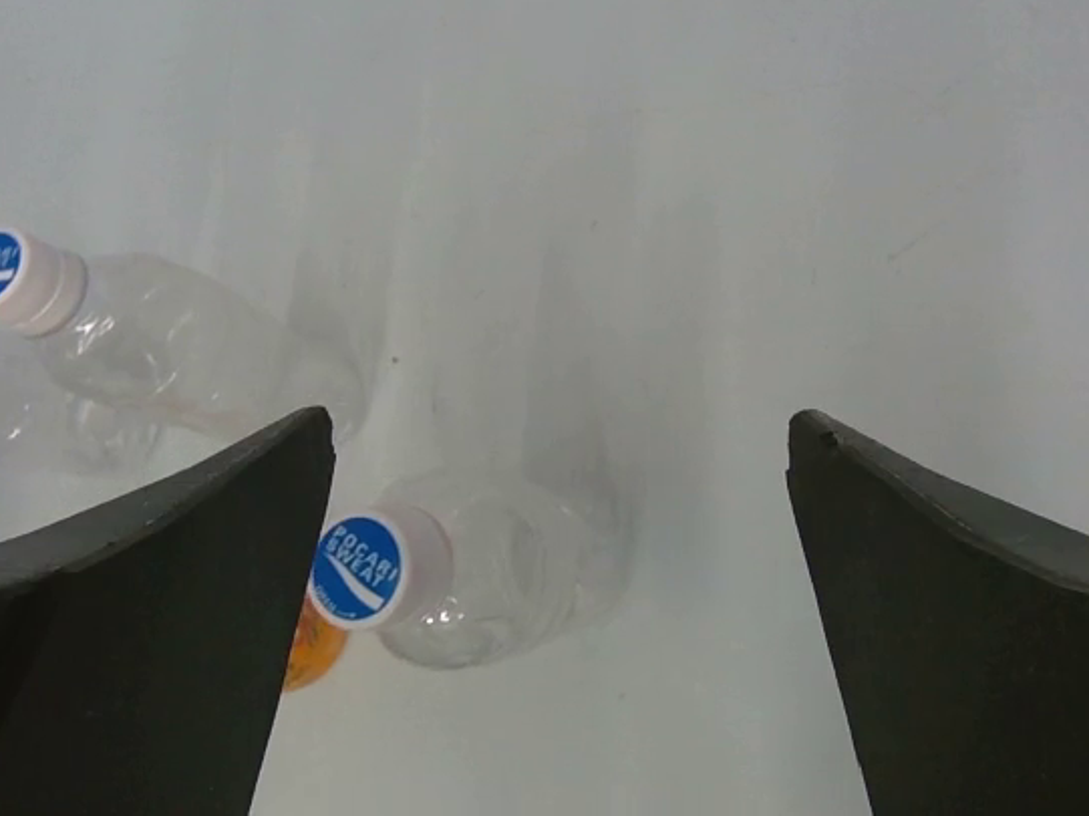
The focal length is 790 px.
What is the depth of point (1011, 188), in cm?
38.4
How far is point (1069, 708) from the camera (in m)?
0.066
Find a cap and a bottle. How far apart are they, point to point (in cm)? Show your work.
Cap: pixel (15, 281), depth: about 24.2 cm
Bottle: pixel (135, 331), depth: about 28.1 cm
Difference in the image plane: about 2.3 cm
Depth difference = 28.1 - 24.2 = 3.9 cm
Distance = sqrt(difference in the image plane^2 + depth difference^2) = sqrt(2.3^2 + 3.9^2) = 4.5 cm
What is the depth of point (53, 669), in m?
0.069
